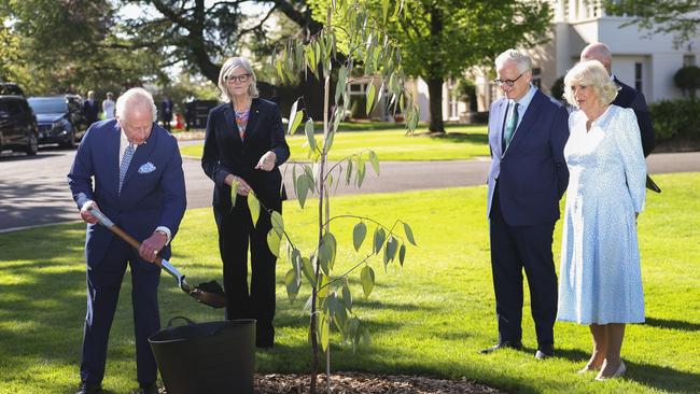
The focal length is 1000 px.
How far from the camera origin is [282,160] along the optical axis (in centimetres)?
677

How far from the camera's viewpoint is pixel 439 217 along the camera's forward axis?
14.8m

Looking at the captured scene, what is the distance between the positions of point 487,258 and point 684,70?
136 feet

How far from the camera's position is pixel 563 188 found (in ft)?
22.3

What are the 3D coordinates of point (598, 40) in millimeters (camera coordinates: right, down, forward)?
(11880, -7499, 48031)

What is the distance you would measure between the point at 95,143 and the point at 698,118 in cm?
2370

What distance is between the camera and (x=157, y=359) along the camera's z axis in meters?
5.08

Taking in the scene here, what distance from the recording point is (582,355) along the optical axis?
6.79 metres

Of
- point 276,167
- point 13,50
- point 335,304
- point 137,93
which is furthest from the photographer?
point 13,50

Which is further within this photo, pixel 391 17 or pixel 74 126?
pixel 74 126

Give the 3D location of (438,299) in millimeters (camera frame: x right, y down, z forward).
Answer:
(793, 917, 8953)

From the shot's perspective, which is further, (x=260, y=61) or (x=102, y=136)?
(x=260, y=61)

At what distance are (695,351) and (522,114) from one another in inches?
78.9

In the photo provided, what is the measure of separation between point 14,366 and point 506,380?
3.29m

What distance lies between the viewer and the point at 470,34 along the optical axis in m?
34.9

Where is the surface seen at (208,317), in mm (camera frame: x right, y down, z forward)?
(-1178, 999, 8352)

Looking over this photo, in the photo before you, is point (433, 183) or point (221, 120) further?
point (433, 183)

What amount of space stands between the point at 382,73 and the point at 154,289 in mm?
2062

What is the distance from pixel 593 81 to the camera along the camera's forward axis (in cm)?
605

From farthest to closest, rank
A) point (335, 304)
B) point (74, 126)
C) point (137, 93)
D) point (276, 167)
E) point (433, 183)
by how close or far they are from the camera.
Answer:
point (74, 126) → point (433, 183) → point (276, 167) → point (137, 93) → point (335, 304)

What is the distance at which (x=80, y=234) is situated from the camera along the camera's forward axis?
13664 millimetres

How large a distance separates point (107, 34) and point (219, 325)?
48.8 m

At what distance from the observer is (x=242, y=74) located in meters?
6.68
